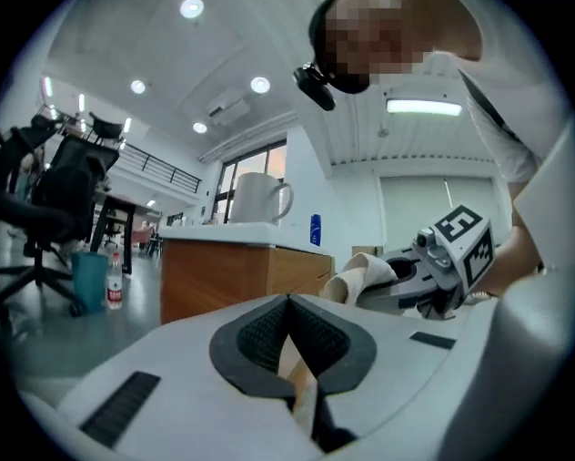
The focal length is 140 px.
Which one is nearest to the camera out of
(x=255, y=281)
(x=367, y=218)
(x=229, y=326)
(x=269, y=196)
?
(x=229, y=326)

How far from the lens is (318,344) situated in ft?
0.243

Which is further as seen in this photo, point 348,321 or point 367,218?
point 367,218

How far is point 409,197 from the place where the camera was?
271.4cm

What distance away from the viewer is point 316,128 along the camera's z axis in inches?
86.97

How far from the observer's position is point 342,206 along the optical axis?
317.3cm

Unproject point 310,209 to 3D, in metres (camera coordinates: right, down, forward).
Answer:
(0.585, -0.539, 3.397)

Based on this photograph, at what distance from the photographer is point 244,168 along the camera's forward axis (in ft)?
14.250

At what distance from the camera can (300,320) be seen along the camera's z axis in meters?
0.093

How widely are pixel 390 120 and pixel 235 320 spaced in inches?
141.33

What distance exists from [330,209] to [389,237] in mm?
1578

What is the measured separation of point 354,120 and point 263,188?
3203mm

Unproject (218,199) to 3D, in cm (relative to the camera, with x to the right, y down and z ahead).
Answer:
(-243.2, -107.3, 447.5)

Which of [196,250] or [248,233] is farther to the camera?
[196,250]

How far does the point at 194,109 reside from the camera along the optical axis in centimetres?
251.4

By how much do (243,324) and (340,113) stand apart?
10.697ft

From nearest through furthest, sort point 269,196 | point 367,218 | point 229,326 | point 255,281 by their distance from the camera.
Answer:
1. point 229,326
2. point 255,281
3. point 269,196
4. point 367,218

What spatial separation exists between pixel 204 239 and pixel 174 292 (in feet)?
0.740

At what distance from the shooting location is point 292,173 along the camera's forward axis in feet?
12.106

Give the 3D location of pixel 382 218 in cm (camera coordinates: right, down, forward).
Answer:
(223.3, -27.4, 285.4)

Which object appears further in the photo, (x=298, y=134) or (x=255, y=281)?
(x=298, y=134)

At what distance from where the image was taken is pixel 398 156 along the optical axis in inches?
108.52
